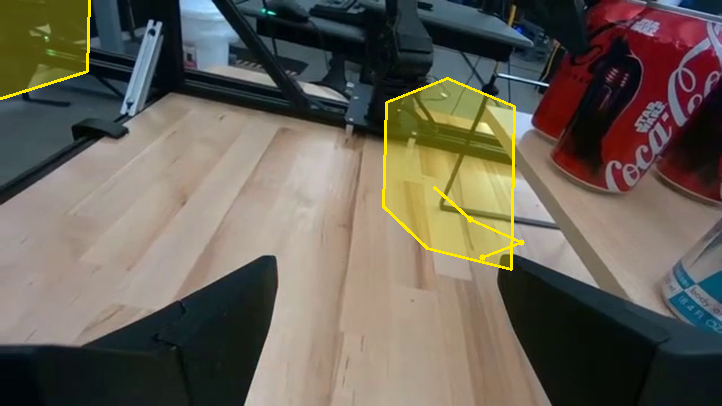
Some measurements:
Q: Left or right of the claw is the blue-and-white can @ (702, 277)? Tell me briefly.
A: For the blue-and-white can @ (702, 277), it's right.
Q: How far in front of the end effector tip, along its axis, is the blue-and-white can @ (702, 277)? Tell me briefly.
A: 5.2cm or so.
